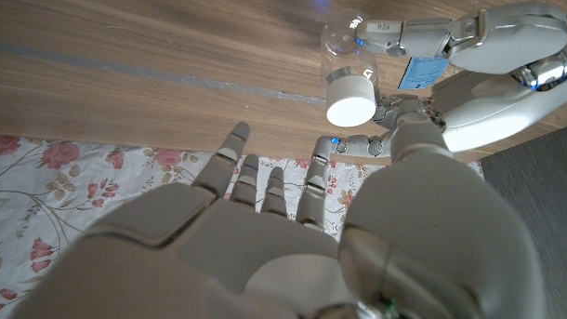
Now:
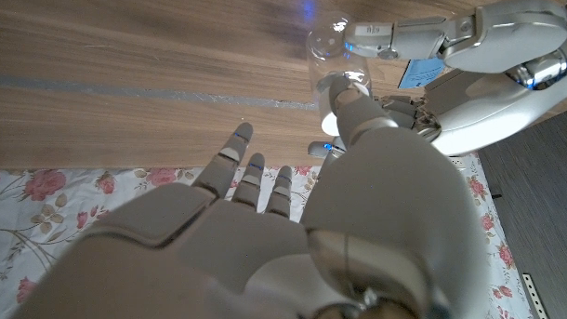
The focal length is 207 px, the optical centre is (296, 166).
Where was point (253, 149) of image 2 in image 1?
[255, 138]
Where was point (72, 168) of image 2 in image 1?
[86, 142]
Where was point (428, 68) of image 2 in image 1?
[428, 71]
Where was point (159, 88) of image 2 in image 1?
[170, 71]
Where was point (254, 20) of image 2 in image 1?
[261, 13]
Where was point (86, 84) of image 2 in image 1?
[105, 62]
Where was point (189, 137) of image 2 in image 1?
[195, 120]
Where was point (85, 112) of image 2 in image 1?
[101, 88]
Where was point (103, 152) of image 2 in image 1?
[115, 128]
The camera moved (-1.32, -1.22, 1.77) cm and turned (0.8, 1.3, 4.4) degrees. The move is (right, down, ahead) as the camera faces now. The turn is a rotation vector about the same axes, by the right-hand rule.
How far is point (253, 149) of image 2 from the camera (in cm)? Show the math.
In image 1: (255, 138)
Lens distortion: small
Corrected for the turn = (255, 138) rotated by (-0.8, -1.3, -4.4) degrees = (248, 144)
Parallax in x = 248 - 253 = -5 px, too small to triangulate
Estimated depth ≈ 49.4 cm
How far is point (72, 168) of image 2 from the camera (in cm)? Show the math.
In image 1: (86, 142)
Lens distortion: small
Corrected for the turn = (86, 142) rotated by (-0.8, -1.3, -4.4) degrees = (75, 161)
Parallax in y = 161 - 168 = -7 px, too small to triangulate
Estimated depth ≈ 44.1 cm
